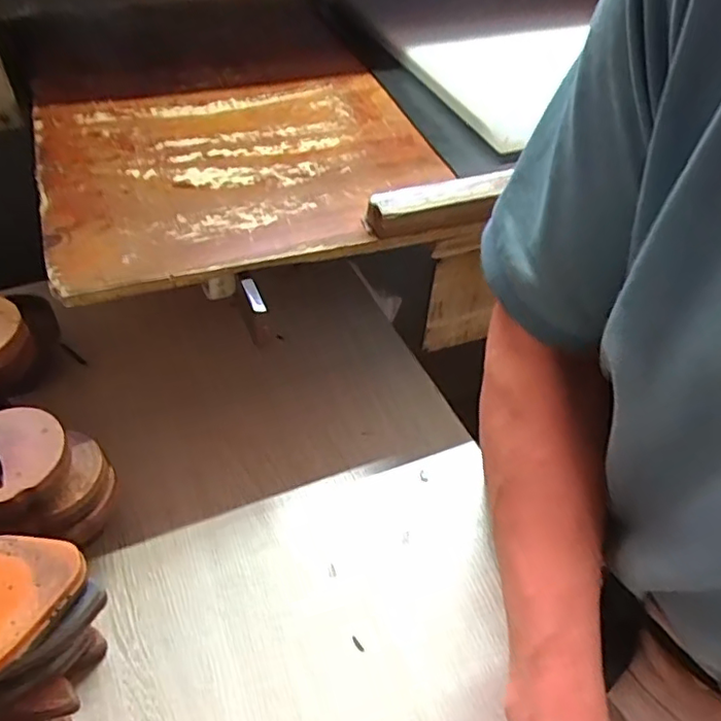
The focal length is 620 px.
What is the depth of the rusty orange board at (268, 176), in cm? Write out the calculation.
Endpoints: (39, 215), (450, 169)
Physical size ≈ 41.7 cm
Apparent size = sqrt((450 - 39)^2 + (215 - 169)^2) = 414 px
Depth = focal length * physical size / apparent size = 620 * 41.7 / 414 = 62.4 cm
